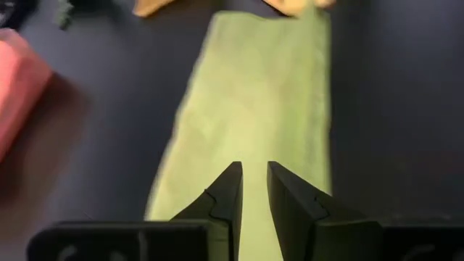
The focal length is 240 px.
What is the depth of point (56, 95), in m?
0.325
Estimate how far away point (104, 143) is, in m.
0.259
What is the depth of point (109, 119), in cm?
27.5
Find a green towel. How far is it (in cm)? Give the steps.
Location: (251, 119)
Edge pixels: (182, 102), (327, 150)
Apparent size = √((327 − 182)² + (150 − 102)²) = 153 px
Actual size ≈ 15.6 cm
Depth = focal length × actual size ÷ apparent size = 240 × 15.6 ÷ 153 = 24.5 cm
